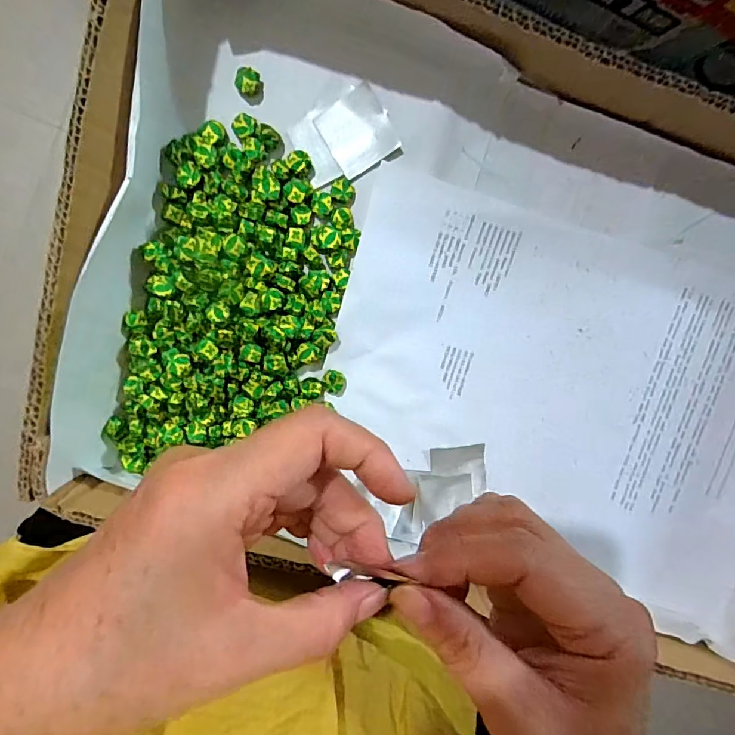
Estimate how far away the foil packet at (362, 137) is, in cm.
25.1
